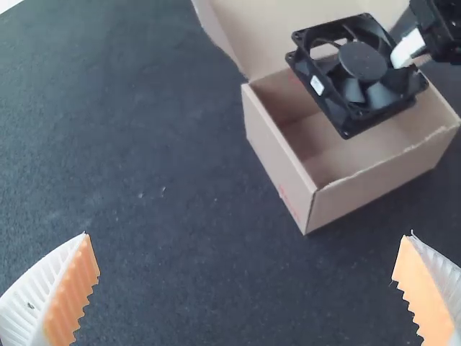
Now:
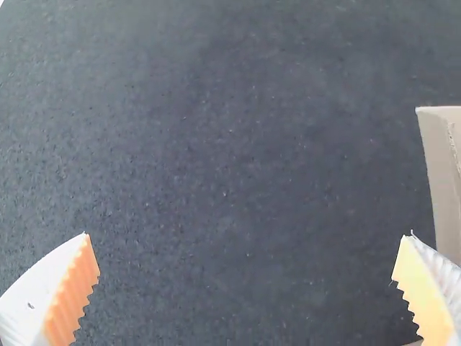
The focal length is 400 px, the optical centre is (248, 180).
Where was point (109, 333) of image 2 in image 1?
[81, 173]
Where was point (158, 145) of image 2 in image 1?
[94, 78]
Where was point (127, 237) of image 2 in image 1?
[85, 123]
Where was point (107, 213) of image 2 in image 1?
[72, 117]
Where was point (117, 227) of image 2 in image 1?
[79, 121]
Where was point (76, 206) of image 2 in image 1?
[54, 122]
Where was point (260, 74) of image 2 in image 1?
[144, 31]
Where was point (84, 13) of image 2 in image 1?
[35, 37]
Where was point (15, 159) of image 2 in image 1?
[11, 118]
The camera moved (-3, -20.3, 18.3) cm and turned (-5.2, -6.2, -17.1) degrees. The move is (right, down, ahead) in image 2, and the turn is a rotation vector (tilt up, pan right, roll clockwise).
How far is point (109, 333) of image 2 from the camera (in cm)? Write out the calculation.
Same point in image 1: (81, 173)
Lens distortion: too large to triangulate
Depth by eye ≈ 24.7 cm
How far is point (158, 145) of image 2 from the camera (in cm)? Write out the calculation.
Same point in image 1: (94, 78)
Lens distortion: too large to triangulate
Depth by eye ≈ 30.8 cm
